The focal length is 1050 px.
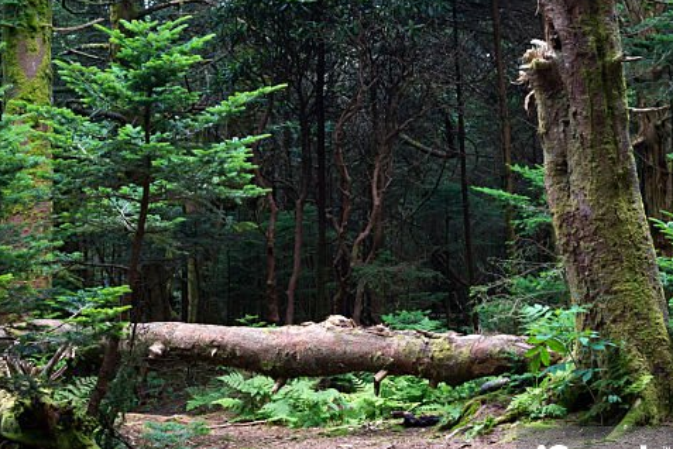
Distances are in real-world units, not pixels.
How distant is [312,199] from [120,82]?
1538 cm

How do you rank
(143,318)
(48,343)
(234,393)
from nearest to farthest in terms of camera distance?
(48,343)
(234,393)
(143,318)

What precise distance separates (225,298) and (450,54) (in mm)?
7784

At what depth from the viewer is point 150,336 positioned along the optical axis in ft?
42.9

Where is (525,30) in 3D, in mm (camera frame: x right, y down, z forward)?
(3917, -3984, 21938)

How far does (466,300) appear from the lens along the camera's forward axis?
22015 millimetres

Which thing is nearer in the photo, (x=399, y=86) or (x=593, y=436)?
(x=593, y=436)

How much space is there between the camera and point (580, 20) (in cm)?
982

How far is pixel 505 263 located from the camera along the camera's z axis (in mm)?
14558

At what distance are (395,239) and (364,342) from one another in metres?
11.3

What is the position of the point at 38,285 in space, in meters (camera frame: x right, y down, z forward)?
(-3.09, 0.65, 10.96)

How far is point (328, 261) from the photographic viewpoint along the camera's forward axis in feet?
76.2

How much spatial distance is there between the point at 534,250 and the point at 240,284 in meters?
8.63

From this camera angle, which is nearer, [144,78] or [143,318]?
[144,78]

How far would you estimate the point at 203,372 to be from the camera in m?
18.7

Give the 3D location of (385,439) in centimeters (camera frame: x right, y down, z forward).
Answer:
(54, 237, 1133)

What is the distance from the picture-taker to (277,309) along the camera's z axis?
20302 mm

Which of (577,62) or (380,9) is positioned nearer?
(577,62)

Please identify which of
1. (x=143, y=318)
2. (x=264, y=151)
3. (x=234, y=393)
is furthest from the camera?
(x=264, y=151)

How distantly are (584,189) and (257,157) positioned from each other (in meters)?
13.7

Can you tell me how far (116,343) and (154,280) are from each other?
40.7 feet

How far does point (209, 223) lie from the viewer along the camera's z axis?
754 inches

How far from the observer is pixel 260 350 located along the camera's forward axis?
13281 mm
